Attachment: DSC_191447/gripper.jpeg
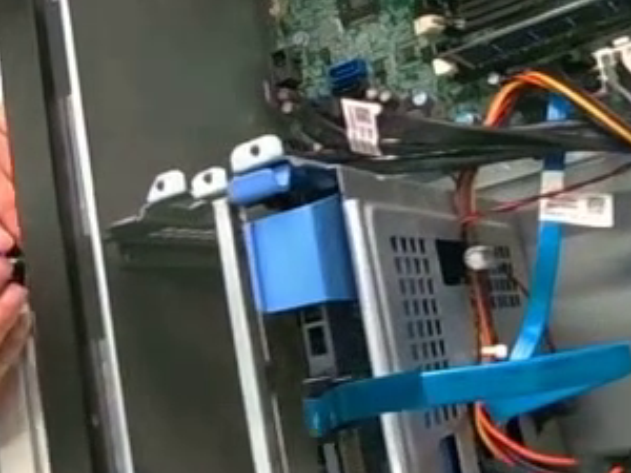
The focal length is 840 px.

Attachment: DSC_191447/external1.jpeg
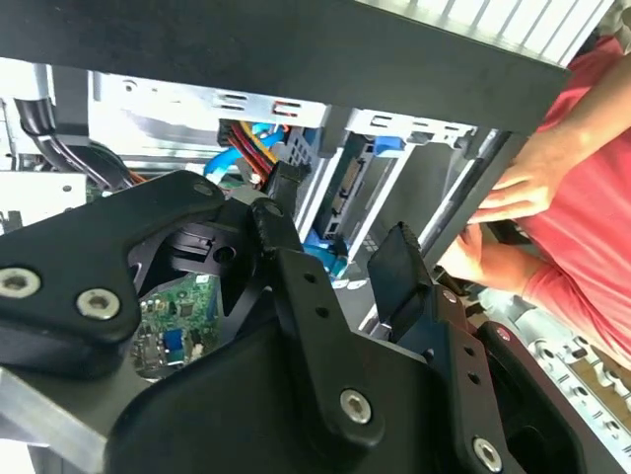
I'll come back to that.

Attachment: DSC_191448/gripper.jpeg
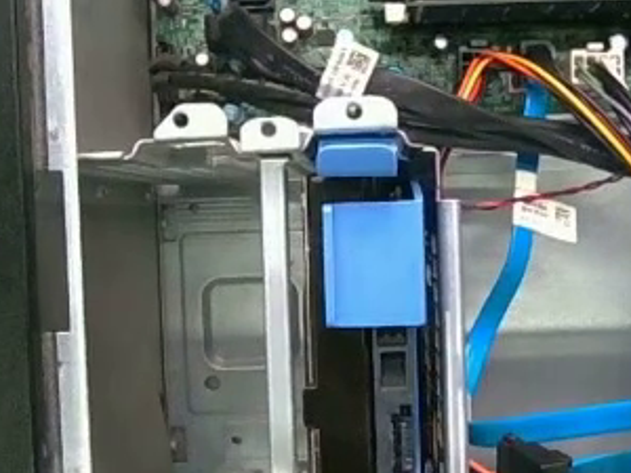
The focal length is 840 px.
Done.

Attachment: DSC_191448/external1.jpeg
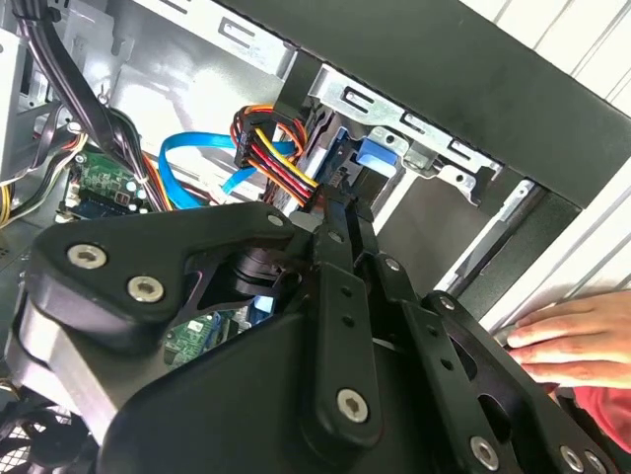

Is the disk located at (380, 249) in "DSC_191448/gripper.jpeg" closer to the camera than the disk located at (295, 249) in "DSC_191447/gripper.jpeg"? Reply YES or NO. YES.
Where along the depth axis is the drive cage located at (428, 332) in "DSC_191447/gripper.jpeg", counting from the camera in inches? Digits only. 10.0
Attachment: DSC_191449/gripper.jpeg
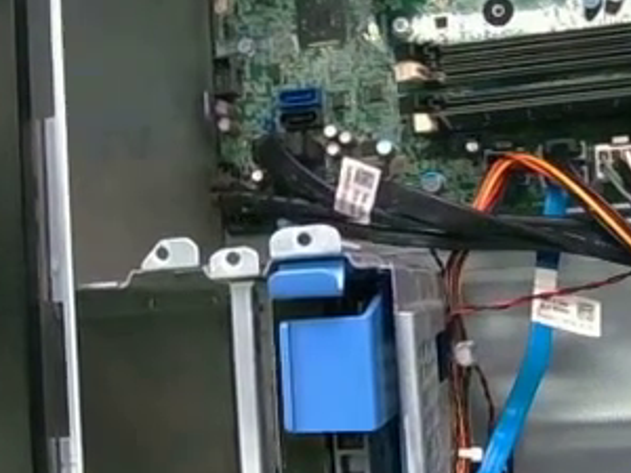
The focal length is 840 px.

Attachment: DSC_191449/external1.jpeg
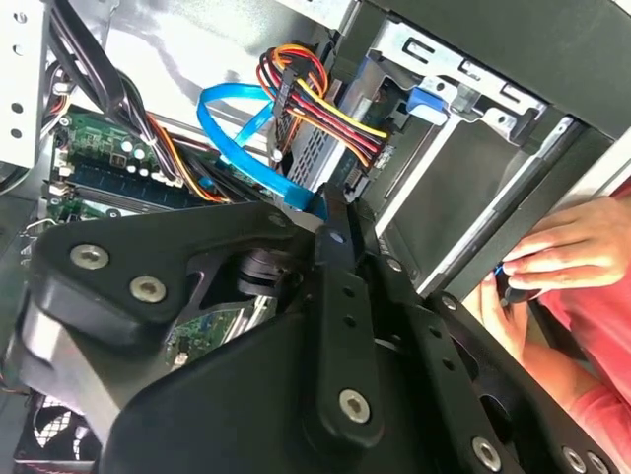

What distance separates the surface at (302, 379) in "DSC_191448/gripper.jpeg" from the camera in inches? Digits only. 7.2
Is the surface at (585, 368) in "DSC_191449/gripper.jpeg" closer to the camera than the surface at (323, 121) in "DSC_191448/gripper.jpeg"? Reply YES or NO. NO.
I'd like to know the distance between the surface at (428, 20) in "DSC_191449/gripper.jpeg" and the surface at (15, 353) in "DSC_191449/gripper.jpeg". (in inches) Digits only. 8.4
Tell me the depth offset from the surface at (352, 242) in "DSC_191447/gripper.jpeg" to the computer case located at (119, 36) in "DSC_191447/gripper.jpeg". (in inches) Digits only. 2.6
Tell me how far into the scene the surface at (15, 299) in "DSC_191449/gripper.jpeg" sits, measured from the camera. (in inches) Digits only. 7.8
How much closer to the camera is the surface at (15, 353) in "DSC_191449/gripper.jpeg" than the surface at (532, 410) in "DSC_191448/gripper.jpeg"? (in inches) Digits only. 5.1
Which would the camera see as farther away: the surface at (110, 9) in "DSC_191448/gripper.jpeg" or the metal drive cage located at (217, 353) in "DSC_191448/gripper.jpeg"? metal drive cage located at (217, 353) in "DSC_191448/gripper.jpeg"
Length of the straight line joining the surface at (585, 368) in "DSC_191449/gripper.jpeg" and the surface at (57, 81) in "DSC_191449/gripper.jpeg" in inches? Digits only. 9.0
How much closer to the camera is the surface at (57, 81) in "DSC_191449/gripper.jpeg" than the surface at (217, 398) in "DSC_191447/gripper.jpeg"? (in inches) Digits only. 4.3
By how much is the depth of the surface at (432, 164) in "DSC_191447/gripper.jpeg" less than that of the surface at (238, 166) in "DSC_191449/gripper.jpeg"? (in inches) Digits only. 2.1
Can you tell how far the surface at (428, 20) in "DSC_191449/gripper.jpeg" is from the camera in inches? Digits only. 13.2
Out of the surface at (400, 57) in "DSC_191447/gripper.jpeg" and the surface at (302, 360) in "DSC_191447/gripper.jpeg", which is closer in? surface at (302, 360) in "DSC_191447/gripper.jpeg"
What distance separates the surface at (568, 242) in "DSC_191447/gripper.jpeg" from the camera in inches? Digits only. 13.5
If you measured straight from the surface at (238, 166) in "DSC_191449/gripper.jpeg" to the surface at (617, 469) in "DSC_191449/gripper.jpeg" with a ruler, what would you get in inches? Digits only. 7.7
